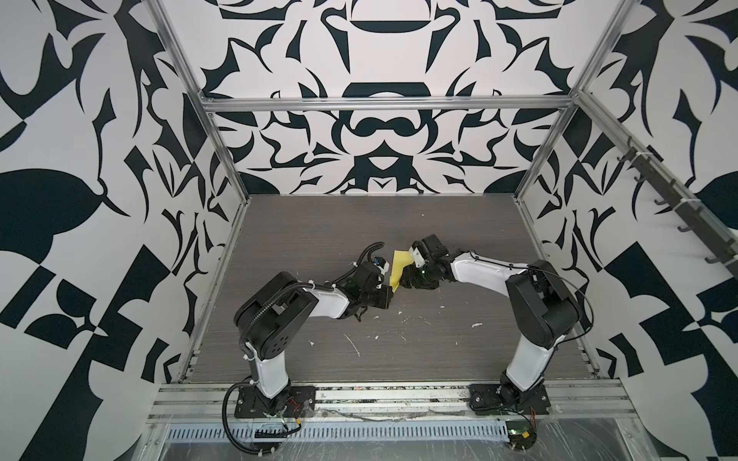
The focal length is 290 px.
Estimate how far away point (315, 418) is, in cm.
73.0
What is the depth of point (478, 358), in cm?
83.1
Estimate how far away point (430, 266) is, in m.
0.81
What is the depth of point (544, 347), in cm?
50.4
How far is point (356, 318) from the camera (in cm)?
80.3
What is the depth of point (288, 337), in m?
0.51
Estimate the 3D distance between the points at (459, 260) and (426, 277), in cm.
17.0
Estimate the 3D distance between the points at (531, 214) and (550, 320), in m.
0.86
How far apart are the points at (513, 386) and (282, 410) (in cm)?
55.7
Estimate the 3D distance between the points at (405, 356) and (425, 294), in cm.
20.7
